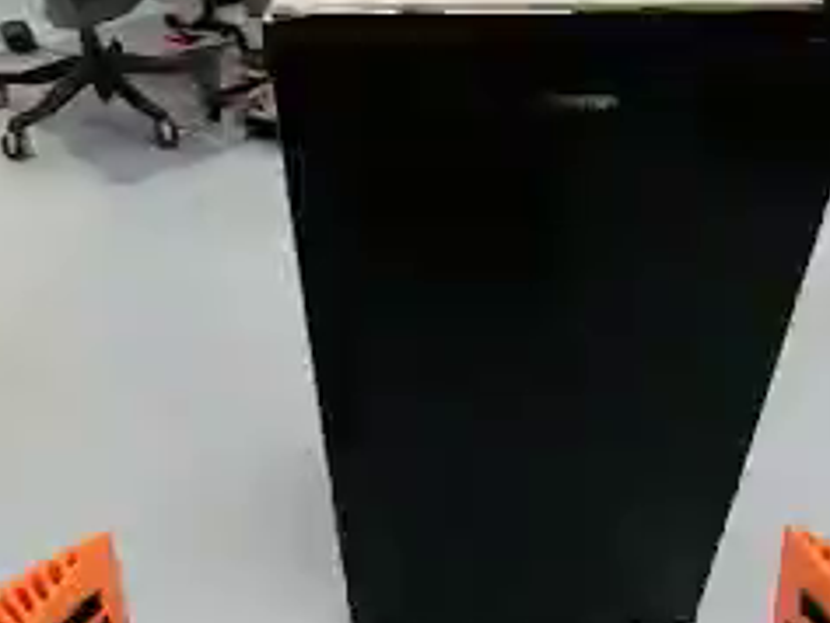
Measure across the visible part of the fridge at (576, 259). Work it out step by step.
Physical size ≈ 46.3 cm
Opposite edges: (295, 259), (810, 259)
Size in pixels = 810 - 295 = 515 px
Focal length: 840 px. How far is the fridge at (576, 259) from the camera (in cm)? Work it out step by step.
Depth = focal length × physical size / size in pixels = 840 × 46.3 / 515 = 75.5 cm
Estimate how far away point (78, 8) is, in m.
2.193
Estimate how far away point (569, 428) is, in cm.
88.3
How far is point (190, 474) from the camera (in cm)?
134.6
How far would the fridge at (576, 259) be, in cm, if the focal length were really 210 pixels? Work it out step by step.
Depth = focal length × physical size / size in pixels = 210 × 46.3 / 515 = 18.9 cm
